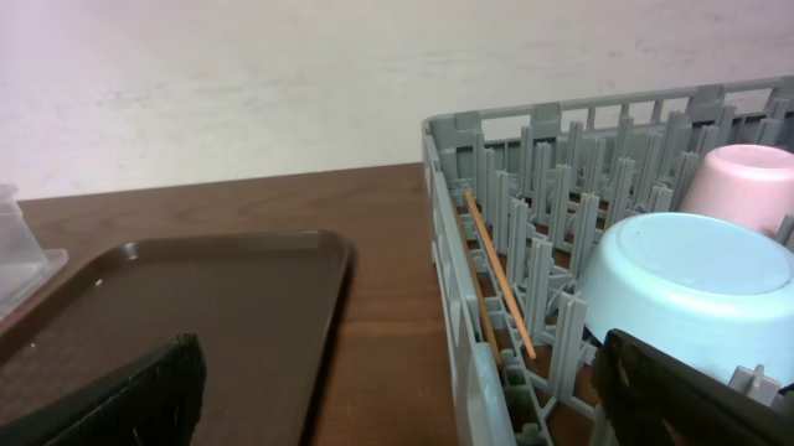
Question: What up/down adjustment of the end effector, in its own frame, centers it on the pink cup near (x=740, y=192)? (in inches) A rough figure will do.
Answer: 1 in down

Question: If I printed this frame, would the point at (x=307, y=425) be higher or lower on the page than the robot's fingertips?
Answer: lower

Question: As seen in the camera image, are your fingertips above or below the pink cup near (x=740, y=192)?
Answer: below

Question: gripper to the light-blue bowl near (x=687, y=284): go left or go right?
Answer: right

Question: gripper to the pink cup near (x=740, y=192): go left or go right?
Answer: right

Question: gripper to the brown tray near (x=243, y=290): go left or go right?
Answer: left

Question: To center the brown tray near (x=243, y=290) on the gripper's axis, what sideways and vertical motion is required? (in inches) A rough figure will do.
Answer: 6 in left / 6 in down

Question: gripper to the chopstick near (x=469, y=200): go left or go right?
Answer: right

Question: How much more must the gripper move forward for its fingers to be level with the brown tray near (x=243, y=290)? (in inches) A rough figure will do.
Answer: 10 in

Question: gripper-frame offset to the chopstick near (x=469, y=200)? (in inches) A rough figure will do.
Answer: 3 in right / 4 in down / 14 in forward

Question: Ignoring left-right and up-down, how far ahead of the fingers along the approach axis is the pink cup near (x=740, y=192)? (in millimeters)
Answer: 183 mm

